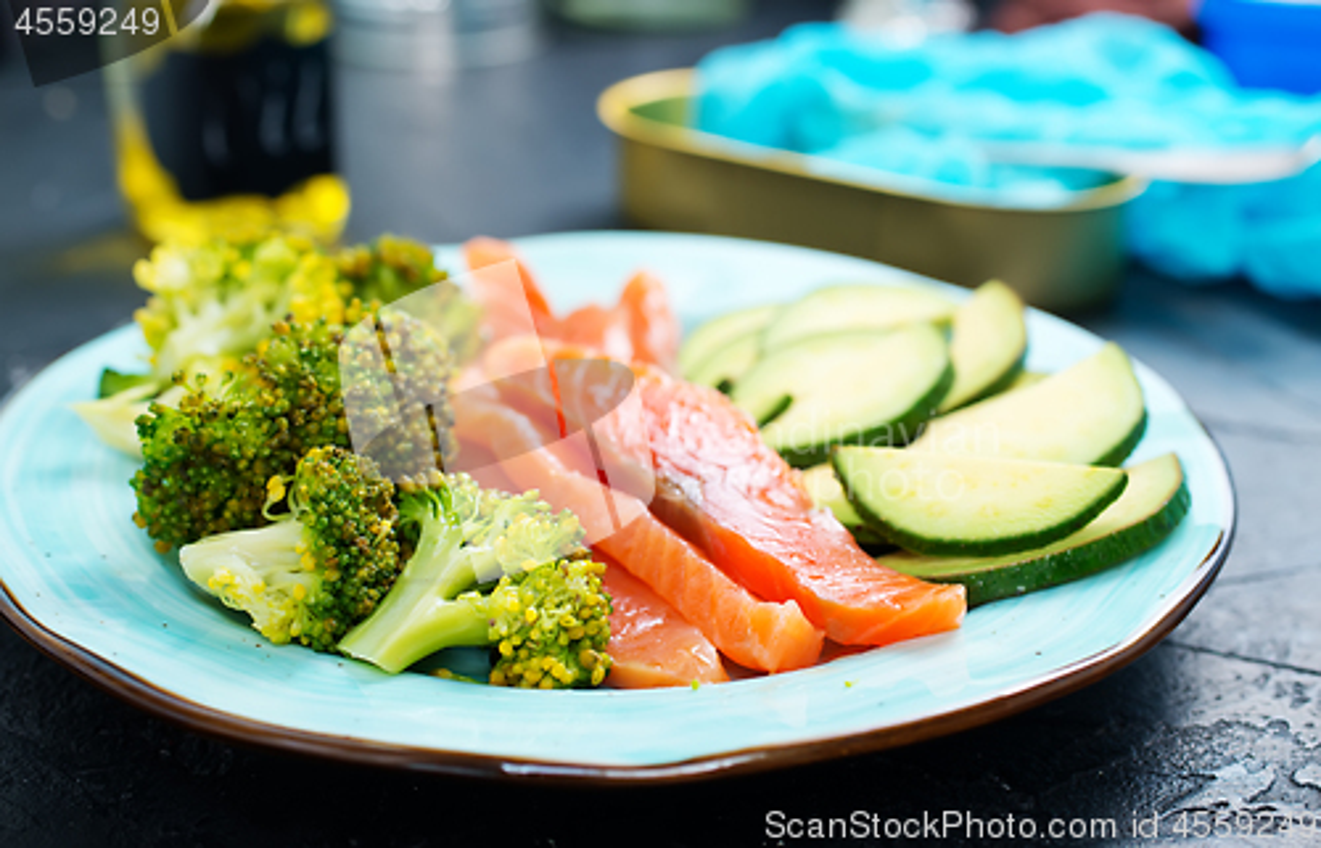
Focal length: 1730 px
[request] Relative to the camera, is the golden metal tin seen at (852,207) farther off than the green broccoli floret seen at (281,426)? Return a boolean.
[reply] true
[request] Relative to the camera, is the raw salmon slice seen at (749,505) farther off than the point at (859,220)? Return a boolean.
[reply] false
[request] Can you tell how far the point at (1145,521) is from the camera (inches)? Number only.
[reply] 11.0
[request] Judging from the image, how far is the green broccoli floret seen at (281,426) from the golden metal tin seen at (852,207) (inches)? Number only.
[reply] 8.4
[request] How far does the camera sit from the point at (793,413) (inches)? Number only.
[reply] 12.8
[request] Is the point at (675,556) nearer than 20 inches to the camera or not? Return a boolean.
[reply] true
